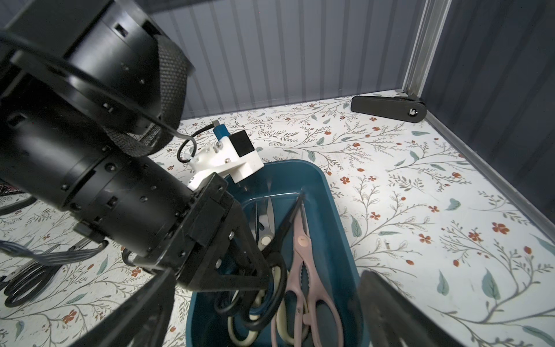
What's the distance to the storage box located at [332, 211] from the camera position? 9.5 inches.
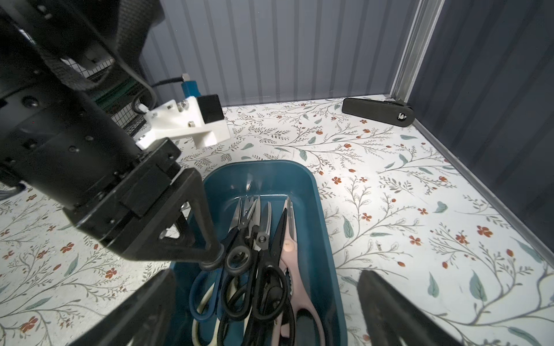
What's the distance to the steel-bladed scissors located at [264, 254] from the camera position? 9.4 inches.
